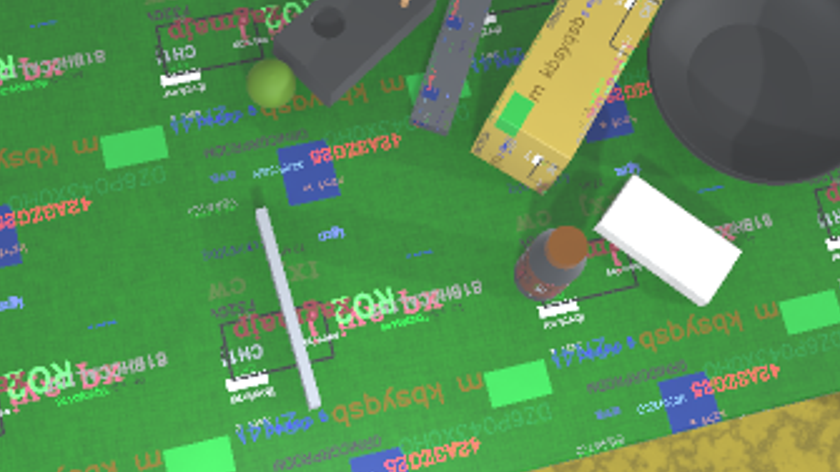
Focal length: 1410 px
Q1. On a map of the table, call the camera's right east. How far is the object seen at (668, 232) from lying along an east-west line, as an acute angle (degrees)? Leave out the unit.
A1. 36

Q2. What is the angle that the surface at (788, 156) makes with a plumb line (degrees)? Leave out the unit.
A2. 62

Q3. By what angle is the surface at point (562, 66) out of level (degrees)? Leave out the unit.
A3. 0

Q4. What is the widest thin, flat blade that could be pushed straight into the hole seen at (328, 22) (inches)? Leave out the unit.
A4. 1.1

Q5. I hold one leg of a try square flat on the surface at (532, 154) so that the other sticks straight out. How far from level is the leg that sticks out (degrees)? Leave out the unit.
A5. 1

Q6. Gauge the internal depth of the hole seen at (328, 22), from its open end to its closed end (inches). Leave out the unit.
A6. 0.4

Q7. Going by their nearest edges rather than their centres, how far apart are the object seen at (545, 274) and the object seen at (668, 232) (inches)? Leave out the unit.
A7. 1.5

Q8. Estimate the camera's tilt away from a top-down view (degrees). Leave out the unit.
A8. 15

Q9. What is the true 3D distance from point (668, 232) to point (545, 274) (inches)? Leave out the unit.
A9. 5.3

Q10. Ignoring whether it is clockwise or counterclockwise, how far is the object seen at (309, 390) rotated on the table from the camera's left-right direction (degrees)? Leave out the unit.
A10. 73

